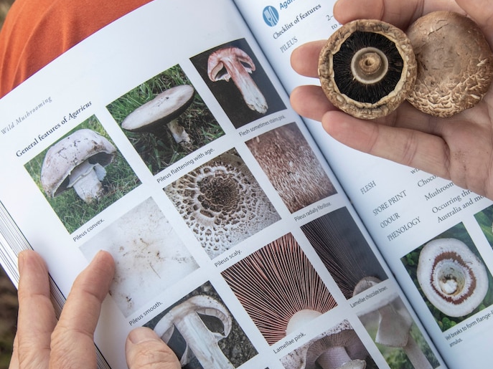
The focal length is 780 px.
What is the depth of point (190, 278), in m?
0.36
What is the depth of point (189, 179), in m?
0.36
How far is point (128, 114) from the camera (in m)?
0.37
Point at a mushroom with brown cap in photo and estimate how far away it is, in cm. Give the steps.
Pixel: (367, 68)
Edges: (353, 115), (382, 21)
Size in pixels = sqrt((382 - 353)^2 + (115 - 21)^2) = 98 px
Actual size: about 4.4 cm
Distance from the camera = focal length * actual size / size in pixels = 780 * 4.4 / 98 = 35.0 cm
